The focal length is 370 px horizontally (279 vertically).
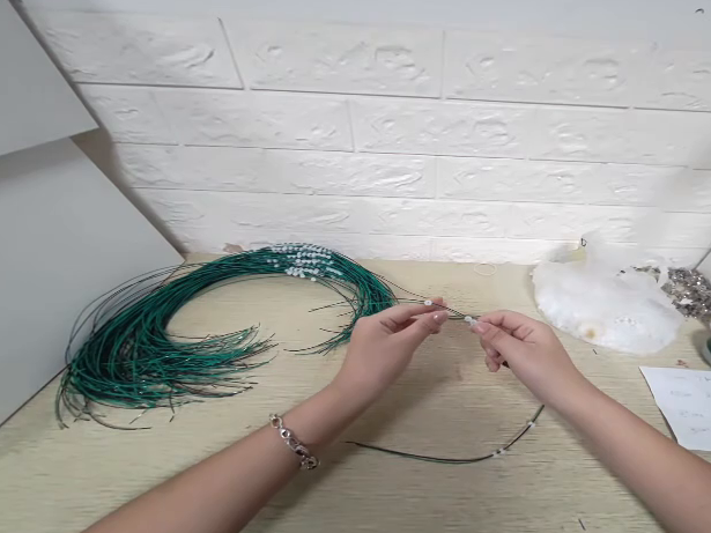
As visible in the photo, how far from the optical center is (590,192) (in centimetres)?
40.6

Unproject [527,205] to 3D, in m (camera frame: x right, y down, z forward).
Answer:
(0.224, -0.107, 0.443)

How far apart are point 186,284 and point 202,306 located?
47 millimetres

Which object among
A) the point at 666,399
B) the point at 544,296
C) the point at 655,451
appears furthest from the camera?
the point at 544,296

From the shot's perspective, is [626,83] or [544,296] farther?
[544,296]

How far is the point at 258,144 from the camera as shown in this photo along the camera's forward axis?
1.474 ft

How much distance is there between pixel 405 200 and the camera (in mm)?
473

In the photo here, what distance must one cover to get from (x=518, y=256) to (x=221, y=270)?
0.406m

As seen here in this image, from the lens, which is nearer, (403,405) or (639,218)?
(403,405)

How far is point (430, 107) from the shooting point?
1.219ft

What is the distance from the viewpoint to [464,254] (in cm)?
52.5

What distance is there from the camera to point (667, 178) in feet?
1.212

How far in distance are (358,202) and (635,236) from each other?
0.392 m

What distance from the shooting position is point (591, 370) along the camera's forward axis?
34.3cm

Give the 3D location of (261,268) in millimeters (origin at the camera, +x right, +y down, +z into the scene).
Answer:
(-113, 2, 525)

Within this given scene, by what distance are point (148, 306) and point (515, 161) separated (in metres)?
0.477

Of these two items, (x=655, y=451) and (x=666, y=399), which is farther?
(x=666, y=399)

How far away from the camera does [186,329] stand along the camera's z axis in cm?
47.3

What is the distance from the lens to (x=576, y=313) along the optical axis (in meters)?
0.380

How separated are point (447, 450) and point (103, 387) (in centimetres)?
31.9

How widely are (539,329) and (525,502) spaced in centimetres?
17.0

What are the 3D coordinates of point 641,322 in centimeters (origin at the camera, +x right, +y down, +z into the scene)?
(32.7, 8.7, 36.0)

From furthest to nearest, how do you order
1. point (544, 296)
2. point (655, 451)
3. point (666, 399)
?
point (544, 296) > point (666, 399) > point (655, 451)
